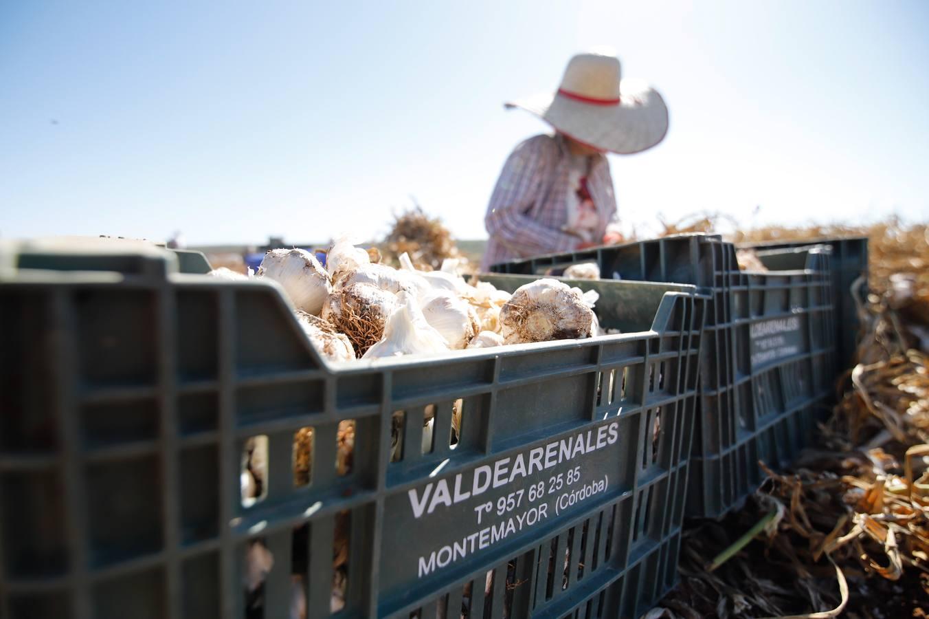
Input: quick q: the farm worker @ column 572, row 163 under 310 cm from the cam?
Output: Yes.
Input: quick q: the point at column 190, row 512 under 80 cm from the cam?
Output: Yes.
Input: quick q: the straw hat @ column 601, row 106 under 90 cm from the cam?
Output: No.
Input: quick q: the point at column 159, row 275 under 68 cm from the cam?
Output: Yes.
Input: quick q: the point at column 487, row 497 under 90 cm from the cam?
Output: Yes.
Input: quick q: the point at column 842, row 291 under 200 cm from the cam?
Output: Yes.
